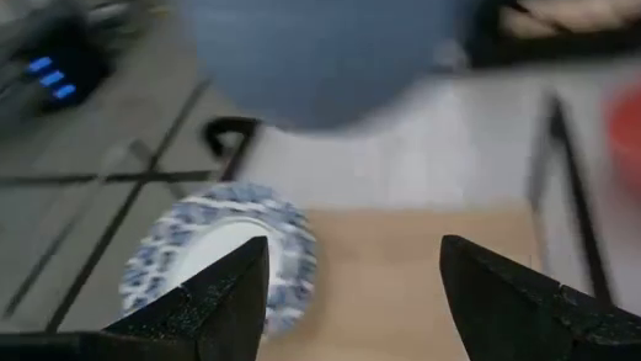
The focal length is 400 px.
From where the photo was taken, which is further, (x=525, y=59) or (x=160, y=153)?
(x=160, y=153)

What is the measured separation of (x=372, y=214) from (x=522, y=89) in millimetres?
294

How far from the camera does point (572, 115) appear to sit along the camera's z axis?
0.49 m

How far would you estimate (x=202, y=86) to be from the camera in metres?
2.61

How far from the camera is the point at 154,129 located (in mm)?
2445

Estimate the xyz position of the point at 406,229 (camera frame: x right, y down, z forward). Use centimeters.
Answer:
(9.0, 5.2, 41.6)

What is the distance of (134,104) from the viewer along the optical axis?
9.075 feet

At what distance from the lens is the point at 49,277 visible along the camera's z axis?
6.081 feet

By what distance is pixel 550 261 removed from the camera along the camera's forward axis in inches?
15.08

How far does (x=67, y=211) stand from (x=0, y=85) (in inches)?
54.80

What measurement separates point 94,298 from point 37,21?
2.52 meters

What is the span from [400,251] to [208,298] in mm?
353

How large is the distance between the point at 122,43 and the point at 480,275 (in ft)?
13.97

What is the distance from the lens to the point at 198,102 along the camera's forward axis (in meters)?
2.49

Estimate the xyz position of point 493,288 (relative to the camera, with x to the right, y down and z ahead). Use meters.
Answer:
(0.034, 0.022, 0.079)

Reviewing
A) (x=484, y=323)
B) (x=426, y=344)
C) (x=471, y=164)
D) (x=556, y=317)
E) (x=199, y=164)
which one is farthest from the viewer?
(x=199, y=164)

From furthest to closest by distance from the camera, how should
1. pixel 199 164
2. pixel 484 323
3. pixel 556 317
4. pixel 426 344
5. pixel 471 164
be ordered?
pixel 199 164
pixel 471 164
pixel 426 344
pixel 484 323
pixel 556 317

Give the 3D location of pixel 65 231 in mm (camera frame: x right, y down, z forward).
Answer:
(-1332, 265, 2057)

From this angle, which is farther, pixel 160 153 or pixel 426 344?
pixel 160 153

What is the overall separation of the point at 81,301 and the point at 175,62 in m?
1.94

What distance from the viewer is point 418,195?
483 millimetres

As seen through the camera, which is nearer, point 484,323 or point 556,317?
point 556,317

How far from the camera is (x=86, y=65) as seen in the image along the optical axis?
10.124 feet
